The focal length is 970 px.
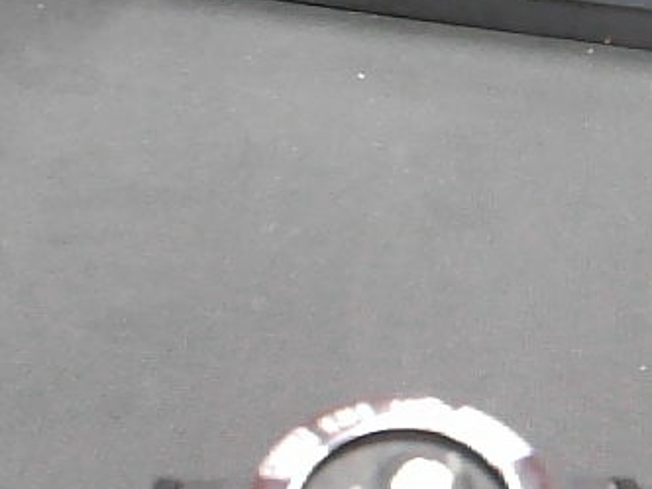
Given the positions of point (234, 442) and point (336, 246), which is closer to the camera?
point (234, 442)

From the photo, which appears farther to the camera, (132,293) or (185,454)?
(132,293)

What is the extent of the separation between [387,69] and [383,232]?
8.52 inches

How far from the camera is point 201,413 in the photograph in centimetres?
54.4

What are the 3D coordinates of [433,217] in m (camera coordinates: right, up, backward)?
(0.077, 0.020, -0.691)

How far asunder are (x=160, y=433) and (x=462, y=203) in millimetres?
288

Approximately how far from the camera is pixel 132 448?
1.719ft

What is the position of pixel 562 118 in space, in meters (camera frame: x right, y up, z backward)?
(0.195, 0.104, -0.793)

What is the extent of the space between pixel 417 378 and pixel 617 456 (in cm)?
12.3

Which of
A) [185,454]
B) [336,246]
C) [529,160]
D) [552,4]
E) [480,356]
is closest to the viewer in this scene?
[185,454]

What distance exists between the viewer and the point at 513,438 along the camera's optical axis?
103 mm

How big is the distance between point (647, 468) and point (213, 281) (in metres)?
0.289

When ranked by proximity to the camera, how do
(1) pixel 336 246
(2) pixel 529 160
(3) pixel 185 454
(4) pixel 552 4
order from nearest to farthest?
(3) pixel 185 454 → (1) pixel 336 246 → (2) pixel 529 160 → (4) pixel 552 4

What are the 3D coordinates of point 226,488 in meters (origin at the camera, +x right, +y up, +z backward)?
(-0.011, -0.027, -0.108)

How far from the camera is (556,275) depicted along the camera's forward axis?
2.116ft

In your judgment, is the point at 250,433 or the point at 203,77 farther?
the point at 203,77

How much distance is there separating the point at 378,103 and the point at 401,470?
714mm

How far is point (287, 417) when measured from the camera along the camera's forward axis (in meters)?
0.543

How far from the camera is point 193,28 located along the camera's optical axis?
0.880 metres

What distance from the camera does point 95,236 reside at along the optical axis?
65.8 cm

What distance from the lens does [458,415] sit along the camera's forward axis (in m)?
0.105

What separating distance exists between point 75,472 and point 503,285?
292 mm

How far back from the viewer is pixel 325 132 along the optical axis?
765 mm
